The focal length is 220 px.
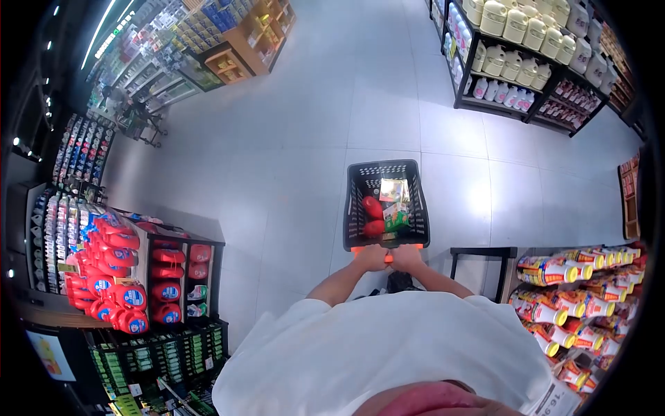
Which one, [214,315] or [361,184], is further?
[214,315]

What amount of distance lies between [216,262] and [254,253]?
0.418m

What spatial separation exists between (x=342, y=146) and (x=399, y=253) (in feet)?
4.053

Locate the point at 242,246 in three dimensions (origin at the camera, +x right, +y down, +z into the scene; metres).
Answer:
(-0.738, 0.445, 1.741)

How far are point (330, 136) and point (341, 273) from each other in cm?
143.1

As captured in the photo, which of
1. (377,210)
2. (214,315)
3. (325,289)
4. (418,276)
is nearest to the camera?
(325,289)

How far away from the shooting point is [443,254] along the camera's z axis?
1.299 meters

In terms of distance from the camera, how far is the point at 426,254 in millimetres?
1326

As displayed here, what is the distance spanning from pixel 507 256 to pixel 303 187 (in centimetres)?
149.3

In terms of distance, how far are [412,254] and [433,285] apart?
0.497ft

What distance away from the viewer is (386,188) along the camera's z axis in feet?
3.882

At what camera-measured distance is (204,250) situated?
5.323 feet

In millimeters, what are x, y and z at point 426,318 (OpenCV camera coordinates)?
(156, 191, 269)

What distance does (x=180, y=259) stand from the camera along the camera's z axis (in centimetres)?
132.1

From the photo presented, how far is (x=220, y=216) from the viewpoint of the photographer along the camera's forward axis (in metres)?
1.892

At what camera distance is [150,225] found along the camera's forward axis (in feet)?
5.104

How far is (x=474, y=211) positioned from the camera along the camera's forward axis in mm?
1299

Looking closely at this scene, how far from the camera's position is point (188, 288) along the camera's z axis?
1.408 m

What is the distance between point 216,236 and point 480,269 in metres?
2.237

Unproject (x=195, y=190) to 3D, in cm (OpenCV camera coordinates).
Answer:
(-146.2, -5.7, 207.9)

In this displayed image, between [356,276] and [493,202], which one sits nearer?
[356,276]

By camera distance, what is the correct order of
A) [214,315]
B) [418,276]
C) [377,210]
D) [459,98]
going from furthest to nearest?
[214,315]
[459,98]
[377,210]
[418,276]
